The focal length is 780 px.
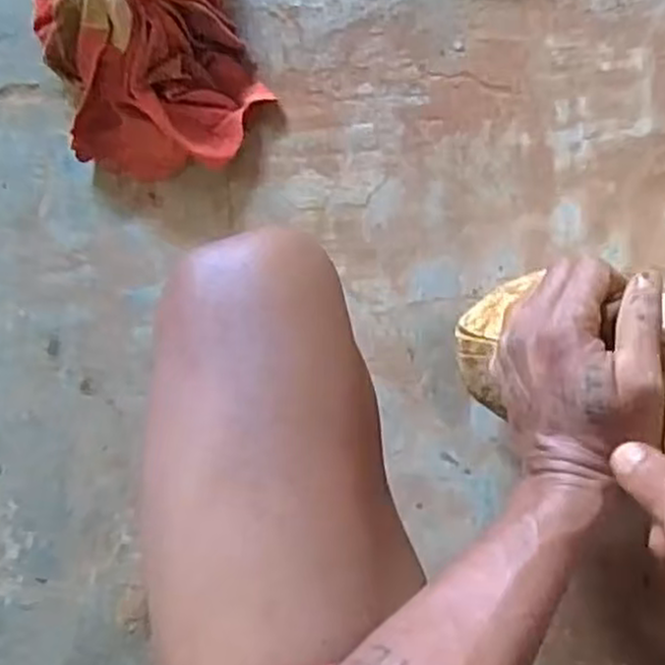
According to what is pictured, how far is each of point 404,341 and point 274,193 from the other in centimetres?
17.3

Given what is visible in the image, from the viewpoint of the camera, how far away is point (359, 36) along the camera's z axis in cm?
66.3

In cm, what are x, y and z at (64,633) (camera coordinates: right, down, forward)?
(-24.5, 27.5, 72.1)

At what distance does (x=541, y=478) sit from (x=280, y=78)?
431 millimetres

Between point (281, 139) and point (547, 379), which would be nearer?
point (547, 379)

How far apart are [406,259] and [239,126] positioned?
183 mm

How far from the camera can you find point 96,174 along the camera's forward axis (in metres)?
0.701

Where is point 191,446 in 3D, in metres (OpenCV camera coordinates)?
(-0.074, 0.060, 0.413)

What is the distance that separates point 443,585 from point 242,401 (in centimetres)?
13.8

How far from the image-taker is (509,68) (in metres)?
0.645

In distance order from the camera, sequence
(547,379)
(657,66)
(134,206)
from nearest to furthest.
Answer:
(547,379) → (657,66) → (134,206)

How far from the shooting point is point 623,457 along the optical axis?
1.159 ft

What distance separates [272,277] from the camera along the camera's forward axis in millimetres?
435

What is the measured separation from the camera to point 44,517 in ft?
2.358

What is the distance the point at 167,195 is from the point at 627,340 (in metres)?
0.441

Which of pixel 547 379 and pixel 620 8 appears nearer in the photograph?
pixel 547 379

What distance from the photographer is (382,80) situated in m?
0.663

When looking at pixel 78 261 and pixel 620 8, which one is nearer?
pixel 620 8

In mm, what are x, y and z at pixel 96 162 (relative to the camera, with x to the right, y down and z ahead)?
(-210, -151, 696)

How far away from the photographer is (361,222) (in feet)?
2.173

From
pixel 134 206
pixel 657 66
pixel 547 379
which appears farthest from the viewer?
pixel 134 206

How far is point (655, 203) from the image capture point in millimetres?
629

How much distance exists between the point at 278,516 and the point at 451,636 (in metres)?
0.102
